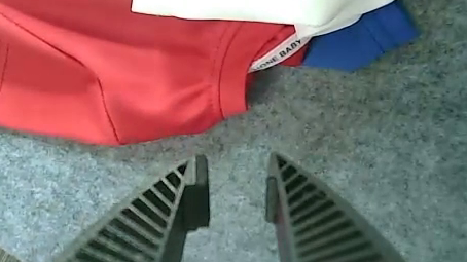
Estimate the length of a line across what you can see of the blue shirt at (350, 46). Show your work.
Real size ~ 5.3 cm
Endpoints: (308, 66), (412, 18)
Apparent size = sqrt((412 - 308)**2 + (66 - 18)**2) = 115 px
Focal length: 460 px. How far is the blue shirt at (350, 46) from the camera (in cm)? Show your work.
Distance from the camera = focal length * real size / apparent size = 460 * 5.3 / 115 = 21.2 cm
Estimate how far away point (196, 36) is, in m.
0.22
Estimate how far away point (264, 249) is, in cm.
24.8
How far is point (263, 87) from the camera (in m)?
0.24
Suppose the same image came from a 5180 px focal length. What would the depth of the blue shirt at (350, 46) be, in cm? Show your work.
Distance from the camera = focal length * real size / apparent size = 5180 * 5.3 / 115 = 238.7 cm
